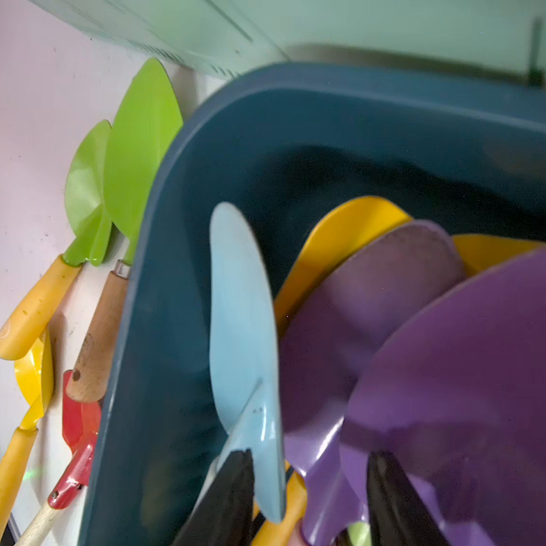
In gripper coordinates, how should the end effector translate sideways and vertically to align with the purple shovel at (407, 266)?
Right: 0.02 m, then up: 0.06 m.
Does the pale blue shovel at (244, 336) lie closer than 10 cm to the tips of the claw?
Yep.
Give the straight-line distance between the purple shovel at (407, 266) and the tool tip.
0.06 m.
